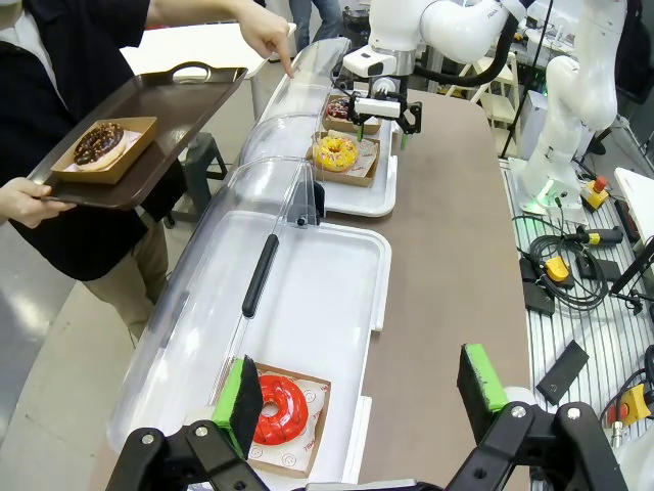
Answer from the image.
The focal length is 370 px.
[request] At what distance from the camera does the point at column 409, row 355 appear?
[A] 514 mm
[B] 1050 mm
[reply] A
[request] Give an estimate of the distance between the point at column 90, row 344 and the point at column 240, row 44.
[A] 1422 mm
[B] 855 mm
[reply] A
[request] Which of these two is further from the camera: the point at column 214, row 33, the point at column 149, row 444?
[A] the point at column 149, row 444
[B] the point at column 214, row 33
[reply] B
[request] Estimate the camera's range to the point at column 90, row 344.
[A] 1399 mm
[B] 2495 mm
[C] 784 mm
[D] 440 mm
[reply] A
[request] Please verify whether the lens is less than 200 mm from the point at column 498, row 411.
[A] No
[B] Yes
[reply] B
